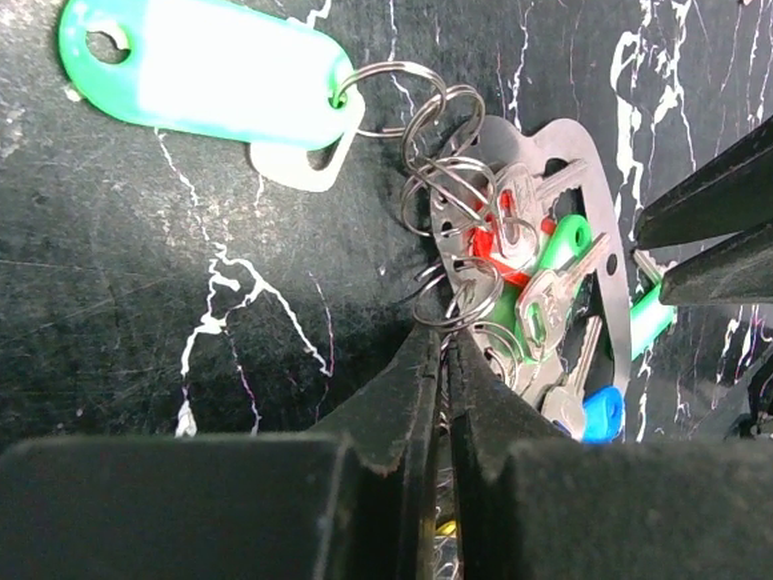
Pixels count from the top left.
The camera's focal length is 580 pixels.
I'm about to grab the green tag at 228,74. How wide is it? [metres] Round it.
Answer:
My estimate is 0.02 metres.
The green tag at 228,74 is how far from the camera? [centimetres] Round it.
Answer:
Estimated at 9 centimetres.
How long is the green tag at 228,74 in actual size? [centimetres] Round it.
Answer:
It comes to about 5 centimetres.
